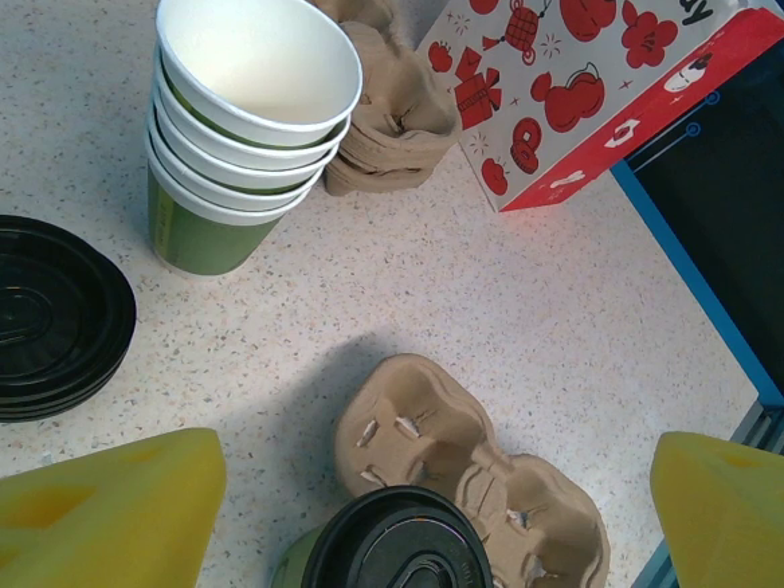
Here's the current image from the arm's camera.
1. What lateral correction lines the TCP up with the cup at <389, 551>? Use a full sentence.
I need to move sideways to line up with the cup at <389, 551>, and the move is 0.019 metres left.
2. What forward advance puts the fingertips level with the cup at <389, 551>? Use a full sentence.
The forward offset of the cup at <389, 551> from the gripper's fingertips along the gripper's axis is 0.069 metres.
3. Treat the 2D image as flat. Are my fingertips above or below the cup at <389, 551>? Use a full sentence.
The fingertips appear above the cup at <389, 551> in the 2D image.
